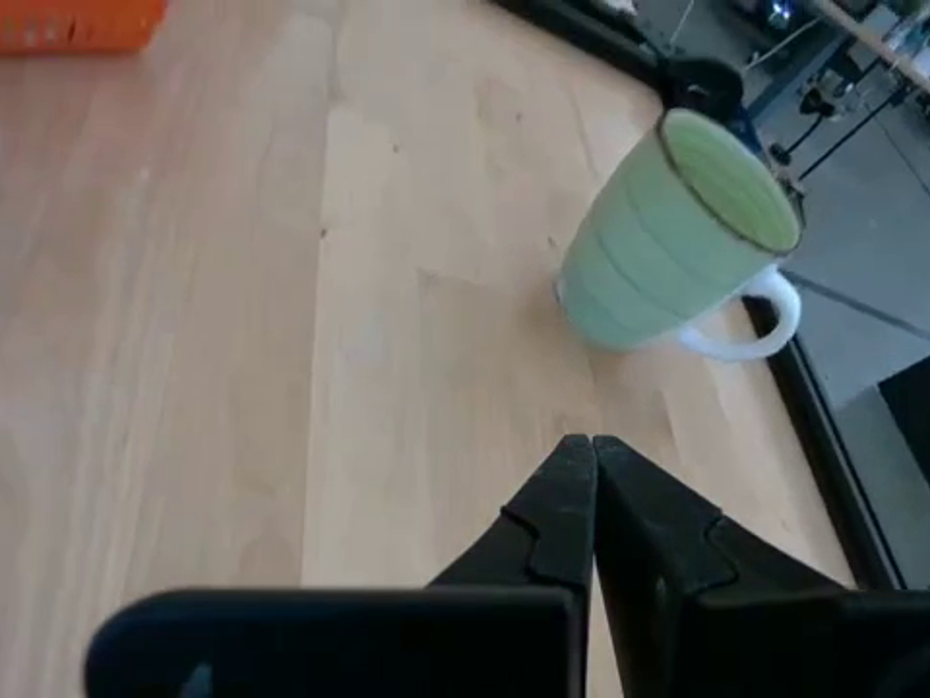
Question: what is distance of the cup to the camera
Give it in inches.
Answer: 10.4 in

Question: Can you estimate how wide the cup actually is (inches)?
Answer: 3.9 in

